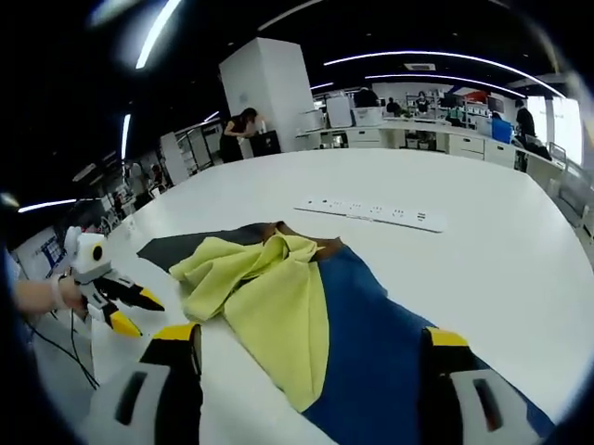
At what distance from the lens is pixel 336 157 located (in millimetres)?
766

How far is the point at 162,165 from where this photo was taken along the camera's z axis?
410.0 centimetres

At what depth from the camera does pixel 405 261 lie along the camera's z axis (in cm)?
23.1

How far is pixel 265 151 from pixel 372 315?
263.0 cm

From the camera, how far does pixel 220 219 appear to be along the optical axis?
472 mm

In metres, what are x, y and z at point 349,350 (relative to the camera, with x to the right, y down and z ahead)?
(0.037, 0.100, 0.152)

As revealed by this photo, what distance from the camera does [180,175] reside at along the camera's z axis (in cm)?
462.9

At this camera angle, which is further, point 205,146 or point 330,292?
point 205,146

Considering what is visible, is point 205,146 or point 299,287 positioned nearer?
point 299,287

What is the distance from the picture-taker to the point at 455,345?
6.8 centimetres

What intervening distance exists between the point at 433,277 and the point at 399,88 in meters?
6.200

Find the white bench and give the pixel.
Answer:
[520, 249]

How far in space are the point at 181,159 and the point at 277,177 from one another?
18.567 ft

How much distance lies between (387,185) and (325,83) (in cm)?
596.0

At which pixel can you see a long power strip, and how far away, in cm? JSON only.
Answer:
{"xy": [371, 211], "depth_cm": 34.5}

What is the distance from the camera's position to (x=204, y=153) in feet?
16.454

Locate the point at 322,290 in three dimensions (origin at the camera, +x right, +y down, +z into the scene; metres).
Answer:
(0.016, 0.059, 0.217)

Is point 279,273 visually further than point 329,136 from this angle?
No

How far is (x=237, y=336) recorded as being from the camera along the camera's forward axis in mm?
188
